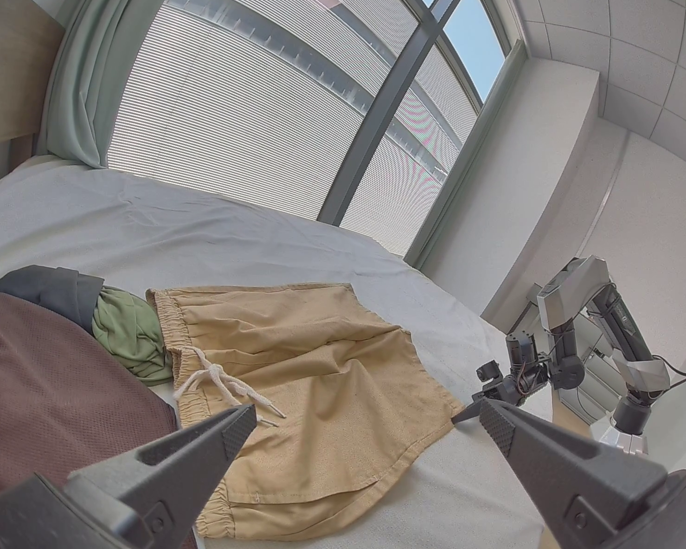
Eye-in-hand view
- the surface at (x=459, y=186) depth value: 2009 mm
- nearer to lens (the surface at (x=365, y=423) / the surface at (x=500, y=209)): the surface at (x=365, y=423)
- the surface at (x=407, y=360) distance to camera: 470 mm
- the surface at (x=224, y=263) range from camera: 498 mm
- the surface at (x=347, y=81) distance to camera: 1209 mm
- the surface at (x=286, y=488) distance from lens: 152 mm
